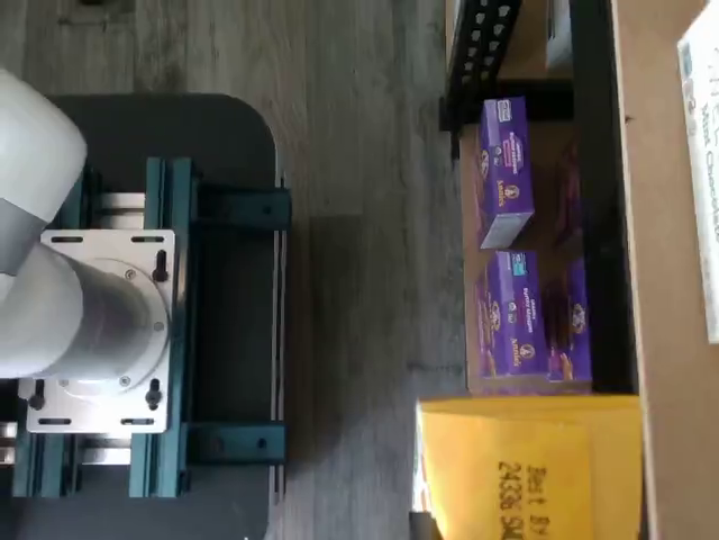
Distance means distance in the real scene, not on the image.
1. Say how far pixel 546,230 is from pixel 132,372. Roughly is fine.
Roughly 0.62 metres in a straight line.
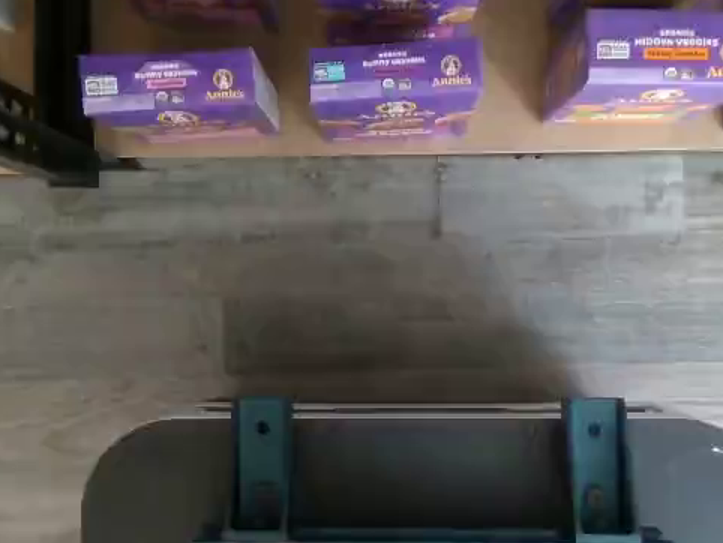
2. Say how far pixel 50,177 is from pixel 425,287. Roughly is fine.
Roughly 0.41 metres in a straight line.
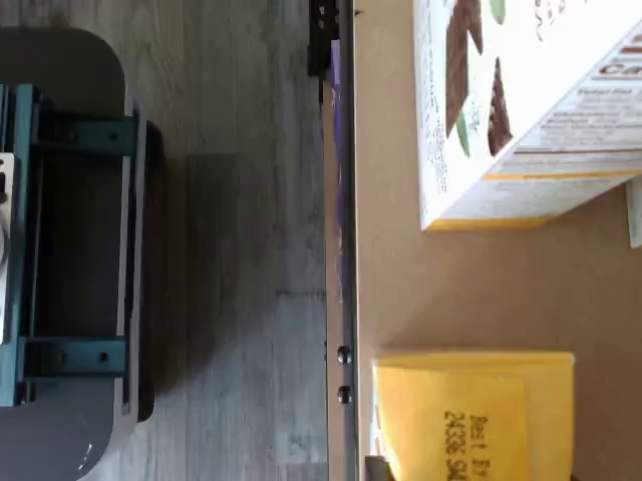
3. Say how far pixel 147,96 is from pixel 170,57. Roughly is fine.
Roughly 0.08 metres in a straight line.
